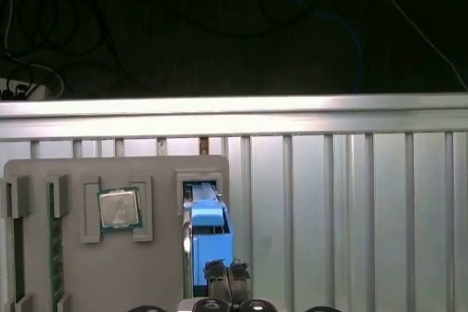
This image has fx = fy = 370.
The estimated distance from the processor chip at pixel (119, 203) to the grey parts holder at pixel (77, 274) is 8.0 centimeters.
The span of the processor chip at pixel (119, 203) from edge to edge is 3.5 centimeters.
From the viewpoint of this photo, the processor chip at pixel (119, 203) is 32.0 centimeters away.
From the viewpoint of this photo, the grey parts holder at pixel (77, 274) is 33.2 centimeters away.
